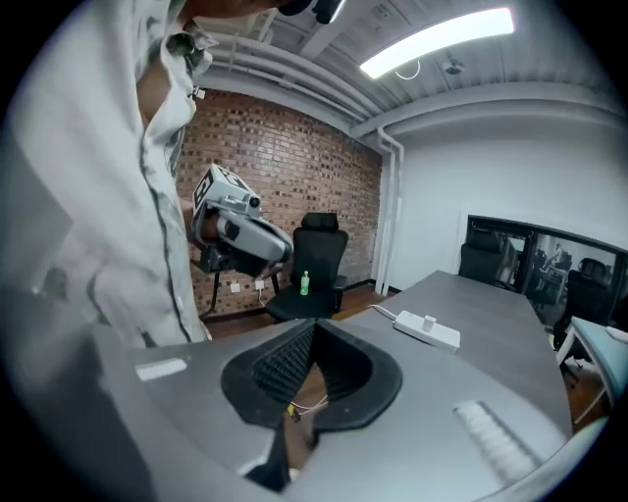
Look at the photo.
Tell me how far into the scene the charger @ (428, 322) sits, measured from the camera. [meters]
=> I'd say 0.347 meters.
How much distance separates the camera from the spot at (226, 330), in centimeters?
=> Approximately 115.8 centimeters.
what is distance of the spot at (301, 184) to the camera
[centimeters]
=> Its depth is about 147.8 centimeters.
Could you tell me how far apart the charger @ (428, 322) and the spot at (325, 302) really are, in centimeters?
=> Around 82.0 centimeters, point to point.
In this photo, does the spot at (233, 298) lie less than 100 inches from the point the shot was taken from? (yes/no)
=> Yes
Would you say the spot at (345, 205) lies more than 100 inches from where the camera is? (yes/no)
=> No
